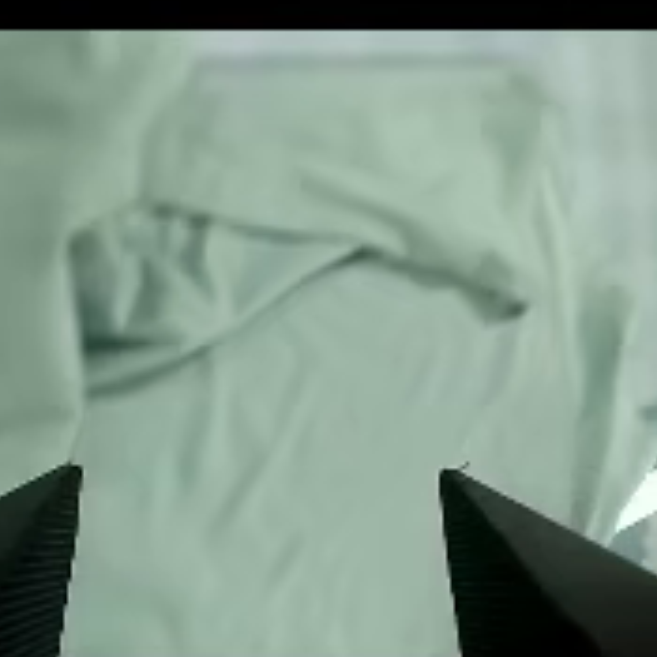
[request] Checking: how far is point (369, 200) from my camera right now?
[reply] Roughly 0.463 m from the viewpoint.
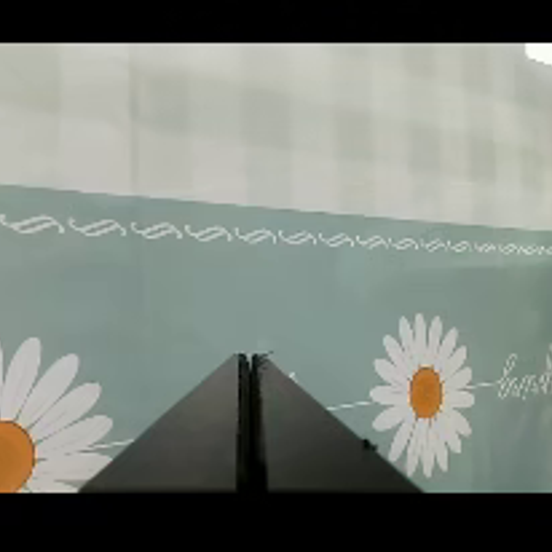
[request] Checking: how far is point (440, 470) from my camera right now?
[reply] Roughly 0.486 m from the viewpoint.
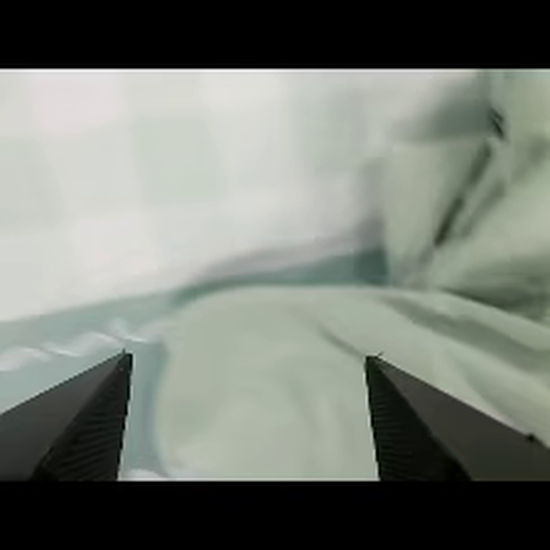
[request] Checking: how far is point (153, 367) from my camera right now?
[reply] Roughly 0.291 m from the viewpoint.
